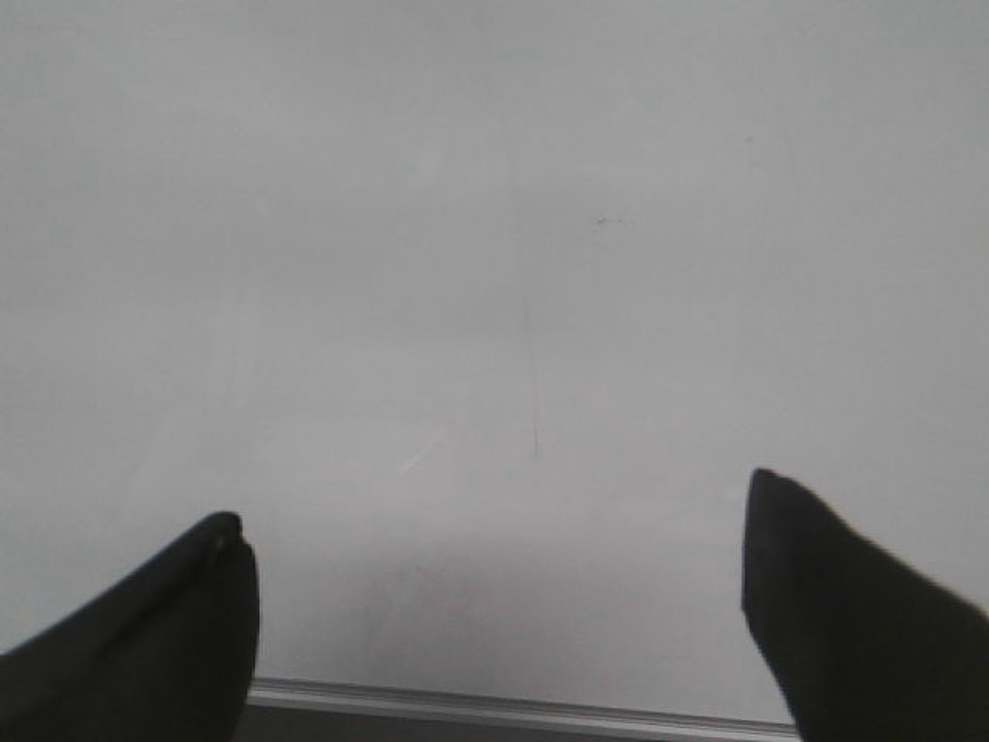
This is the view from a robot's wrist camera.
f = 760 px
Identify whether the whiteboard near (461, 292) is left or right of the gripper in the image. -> left
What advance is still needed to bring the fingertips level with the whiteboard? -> 7.2 inches
